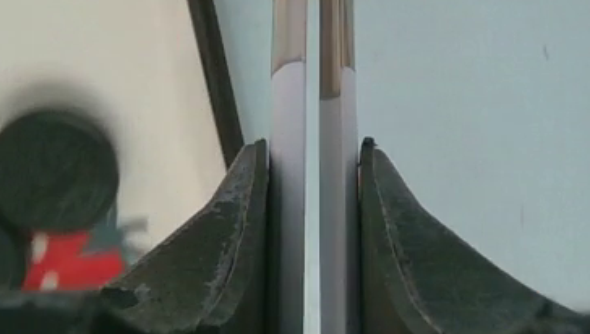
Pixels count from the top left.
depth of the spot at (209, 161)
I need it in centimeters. 26.2 cm
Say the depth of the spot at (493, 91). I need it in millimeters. 257 mm
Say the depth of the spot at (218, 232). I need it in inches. 4.0 in
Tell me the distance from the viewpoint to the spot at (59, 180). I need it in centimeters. 25.0 cm
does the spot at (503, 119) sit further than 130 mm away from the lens yes
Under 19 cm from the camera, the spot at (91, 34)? no
